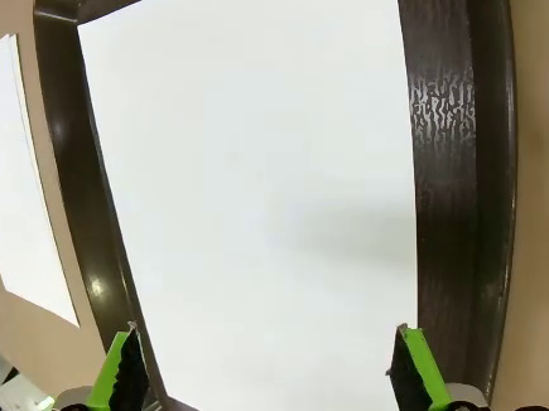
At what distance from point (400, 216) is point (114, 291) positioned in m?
0.24

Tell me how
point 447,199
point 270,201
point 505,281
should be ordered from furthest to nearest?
point 270,201 → point 447,199 → point 505,281

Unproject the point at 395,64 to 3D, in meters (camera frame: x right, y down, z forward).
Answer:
(0.048, -0.055, 0.169)

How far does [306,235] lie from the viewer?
220 mm

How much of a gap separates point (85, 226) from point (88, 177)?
37 millimetres

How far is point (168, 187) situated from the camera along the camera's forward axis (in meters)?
0.27

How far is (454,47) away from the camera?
154 millimetres

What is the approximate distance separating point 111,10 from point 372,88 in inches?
6.86

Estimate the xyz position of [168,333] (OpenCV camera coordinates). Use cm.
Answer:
(-7.8, 9.5, 32.2)

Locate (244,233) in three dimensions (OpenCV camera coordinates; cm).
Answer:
(-1.6, 1.5, 24.4)

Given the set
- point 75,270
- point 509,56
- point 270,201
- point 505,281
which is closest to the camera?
point 509,56

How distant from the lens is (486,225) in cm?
16.6

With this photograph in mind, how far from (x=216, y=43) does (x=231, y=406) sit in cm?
24.3

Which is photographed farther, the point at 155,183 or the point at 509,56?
the point at 155,183

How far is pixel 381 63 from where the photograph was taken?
0.17 meters

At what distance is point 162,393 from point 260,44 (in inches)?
11.79

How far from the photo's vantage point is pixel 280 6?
0.619 ft

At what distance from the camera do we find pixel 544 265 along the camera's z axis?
162 millimetres

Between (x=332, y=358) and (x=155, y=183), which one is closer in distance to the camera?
(x=332, y=358)

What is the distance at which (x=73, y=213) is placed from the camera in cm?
30.9

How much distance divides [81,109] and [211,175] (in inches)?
4.79

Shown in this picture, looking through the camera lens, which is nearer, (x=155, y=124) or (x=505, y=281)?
(x=505, y=281)

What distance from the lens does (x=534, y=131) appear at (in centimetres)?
15.1
